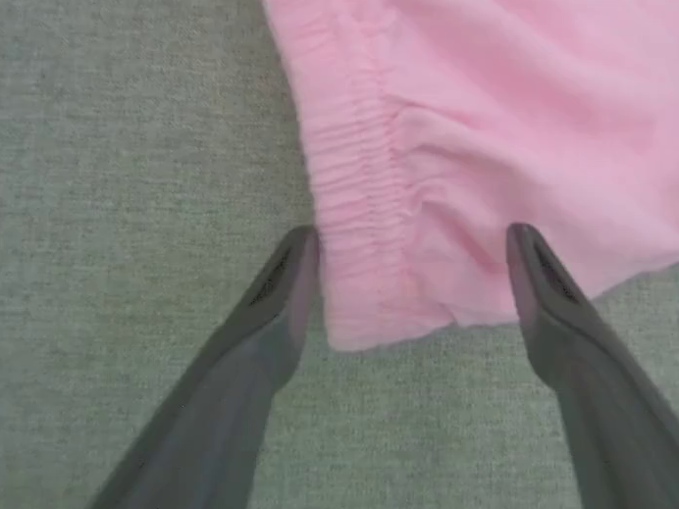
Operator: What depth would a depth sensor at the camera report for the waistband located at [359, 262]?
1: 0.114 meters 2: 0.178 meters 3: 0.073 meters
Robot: 1: 0.114 meters
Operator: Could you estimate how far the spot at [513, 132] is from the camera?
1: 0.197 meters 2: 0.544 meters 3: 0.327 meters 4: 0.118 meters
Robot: 4: 0.118 meters
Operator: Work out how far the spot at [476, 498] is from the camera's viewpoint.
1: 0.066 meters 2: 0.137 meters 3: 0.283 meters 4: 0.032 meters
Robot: 2: 0.137 meters
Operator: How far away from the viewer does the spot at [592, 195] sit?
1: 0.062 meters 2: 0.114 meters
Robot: 2: 0.114 meters
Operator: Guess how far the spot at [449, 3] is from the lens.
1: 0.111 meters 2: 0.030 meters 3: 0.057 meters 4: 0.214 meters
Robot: 1: 0.111 meters
